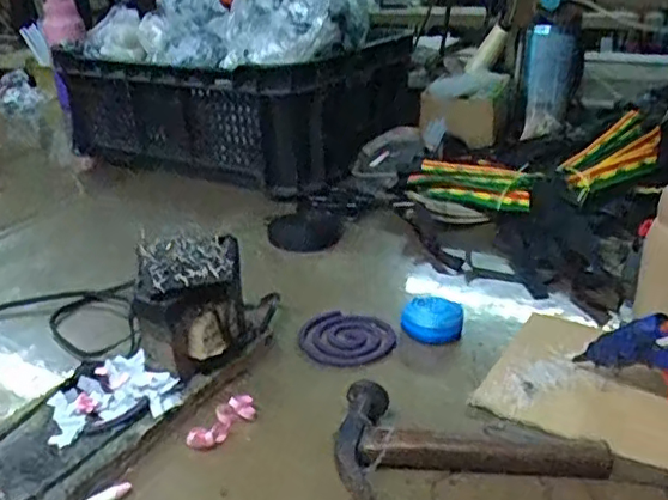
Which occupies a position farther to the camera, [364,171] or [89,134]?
[89,134]

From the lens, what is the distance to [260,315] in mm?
703

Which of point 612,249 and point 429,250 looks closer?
point 612,249

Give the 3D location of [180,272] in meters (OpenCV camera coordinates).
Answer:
(-0.121, 0.017, 0.552)

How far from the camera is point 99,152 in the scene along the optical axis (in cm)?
130.6

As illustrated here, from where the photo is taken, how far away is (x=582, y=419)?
0.530 m

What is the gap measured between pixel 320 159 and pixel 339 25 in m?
0.201

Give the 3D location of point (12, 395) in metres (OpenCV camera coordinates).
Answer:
(-0.271, 0.122, 0.590)

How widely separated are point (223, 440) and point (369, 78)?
0.681m

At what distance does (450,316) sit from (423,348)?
0.125ft

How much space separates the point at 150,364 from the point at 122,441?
3.19 inches

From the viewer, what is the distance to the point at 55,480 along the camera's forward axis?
0.473m

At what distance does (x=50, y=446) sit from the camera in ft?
1.657

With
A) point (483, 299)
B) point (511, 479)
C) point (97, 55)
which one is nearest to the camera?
point (511, 479)

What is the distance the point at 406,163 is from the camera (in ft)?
3.294

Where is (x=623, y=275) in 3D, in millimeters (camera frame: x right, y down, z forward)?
(298, 27, 723)

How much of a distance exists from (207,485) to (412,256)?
0.415 m

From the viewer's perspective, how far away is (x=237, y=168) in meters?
1.098

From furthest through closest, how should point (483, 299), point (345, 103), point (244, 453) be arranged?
point (345, 103), point (483, 299), point (244, 453)

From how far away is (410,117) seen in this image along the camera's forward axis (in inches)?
44.57

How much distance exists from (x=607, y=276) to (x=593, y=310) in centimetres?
5.6

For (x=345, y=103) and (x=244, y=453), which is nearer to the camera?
(x=244, y=453)

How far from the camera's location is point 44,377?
60.5 cm
